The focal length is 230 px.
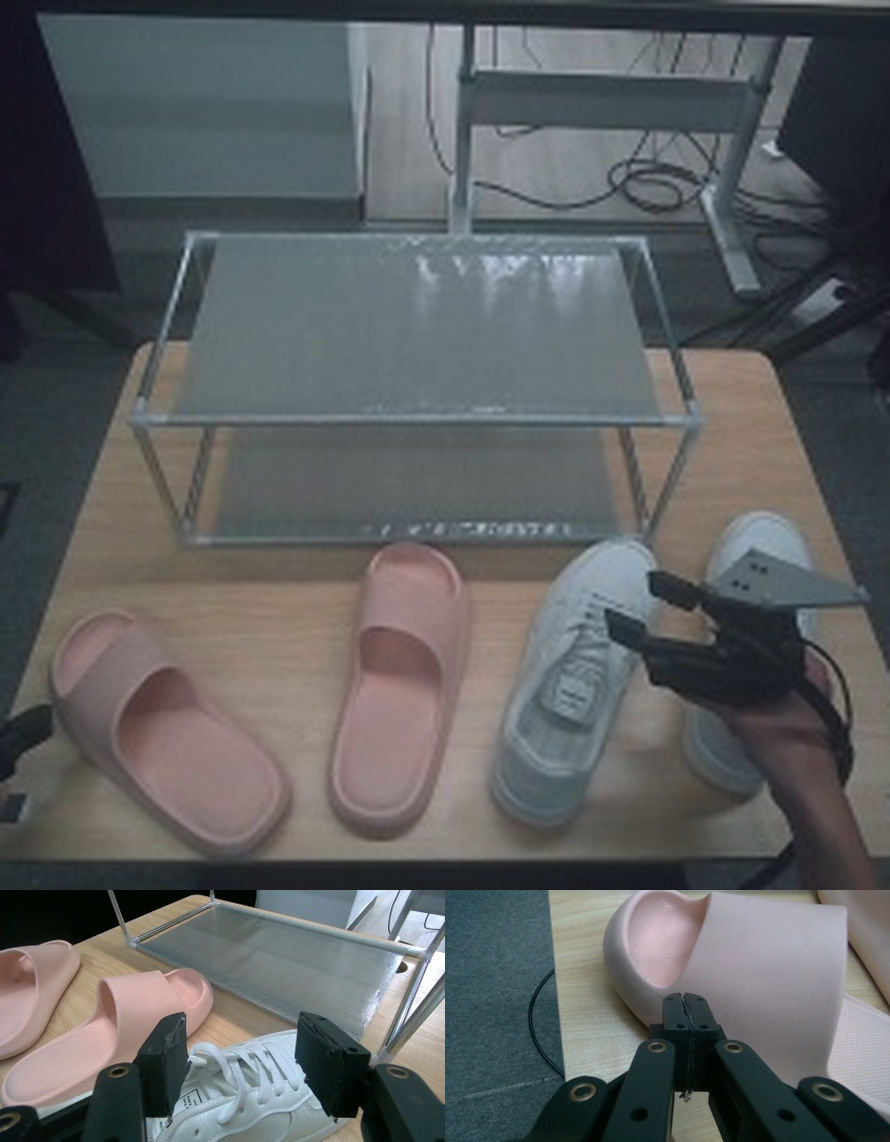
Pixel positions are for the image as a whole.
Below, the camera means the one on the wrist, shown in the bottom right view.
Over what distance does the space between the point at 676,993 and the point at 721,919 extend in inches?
2.10

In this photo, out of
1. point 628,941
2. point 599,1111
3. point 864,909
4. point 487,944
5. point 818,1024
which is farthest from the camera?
point 487,944

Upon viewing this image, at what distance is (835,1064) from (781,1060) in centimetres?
7.5

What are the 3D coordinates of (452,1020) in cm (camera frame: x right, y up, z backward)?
(-74.3, -1.6, -78.0)

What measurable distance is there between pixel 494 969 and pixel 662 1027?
106.3 centimetres

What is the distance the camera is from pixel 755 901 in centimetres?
14.0

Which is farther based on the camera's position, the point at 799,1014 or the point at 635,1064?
the point at 799,1014

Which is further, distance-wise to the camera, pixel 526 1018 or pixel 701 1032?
pixel 526 1018

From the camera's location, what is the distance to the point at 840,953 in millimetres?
113

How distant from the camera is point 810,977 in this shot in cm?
11.6

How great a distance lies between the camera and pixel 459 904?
974 millimetres

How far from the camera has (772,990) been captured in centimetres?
12.0

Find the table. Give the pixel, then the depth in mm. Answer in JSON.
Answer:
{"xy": [578, 995], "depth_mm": 156}

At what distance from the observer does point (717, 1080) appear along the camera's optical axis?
0.079m

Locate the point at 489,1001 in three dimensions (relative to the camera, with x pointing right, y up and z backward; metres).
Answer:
(-0.655, 0.056, -0.832)

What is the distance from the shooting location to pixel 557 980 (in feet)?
0.522

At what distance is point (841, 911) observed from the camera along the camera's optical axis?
0.126 metres

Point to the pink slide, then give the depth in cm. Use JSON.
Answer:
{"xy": [753, 979], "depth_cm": 12.2}

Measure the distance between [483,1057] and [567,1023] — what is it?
82.7cm
